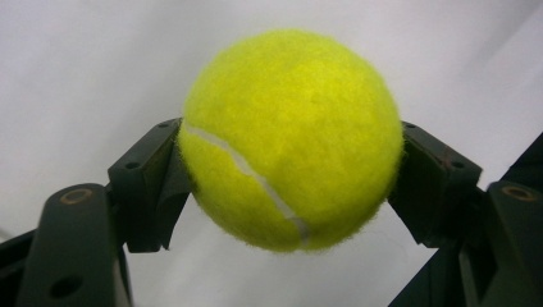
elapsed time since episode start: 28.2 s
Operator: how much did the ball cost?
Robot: Can't tell the ball's price from a photo.
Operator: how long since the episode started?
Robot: It's been 28.2 s since the episode started.
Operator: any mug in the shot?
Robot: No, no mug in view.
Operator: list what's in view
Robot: A yellow-green tennis ball with a white seam, black gripper fingers on both sides, and a whitish surface behind.
Operator: How far does the spot at (83, 22) sit from the held tennis ball at (291, 137)?
Robot: 6.5 inches
